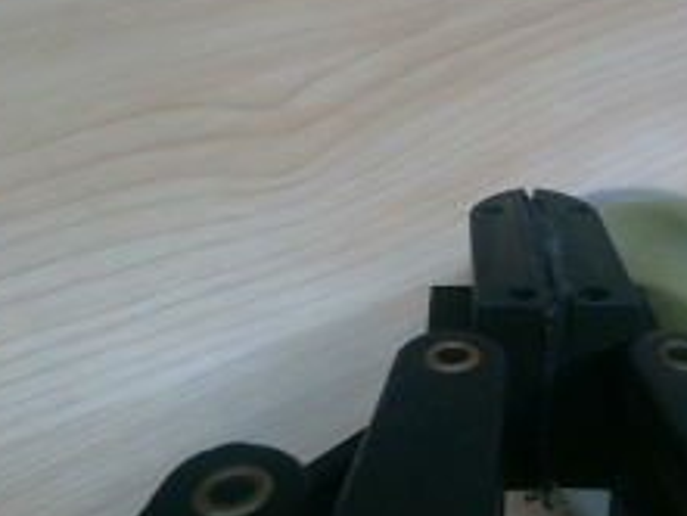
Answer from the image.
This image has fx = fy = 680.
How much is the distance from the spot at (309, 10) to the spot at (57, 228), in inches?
4.1
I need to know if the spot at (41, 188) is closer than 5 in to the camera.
No.
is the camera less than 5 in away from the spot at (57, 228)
No.
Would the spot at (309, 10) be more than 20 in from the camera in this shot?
No.
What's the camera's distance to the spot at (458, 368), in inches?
2.8
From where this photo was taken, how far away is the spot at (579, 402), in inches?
3.2
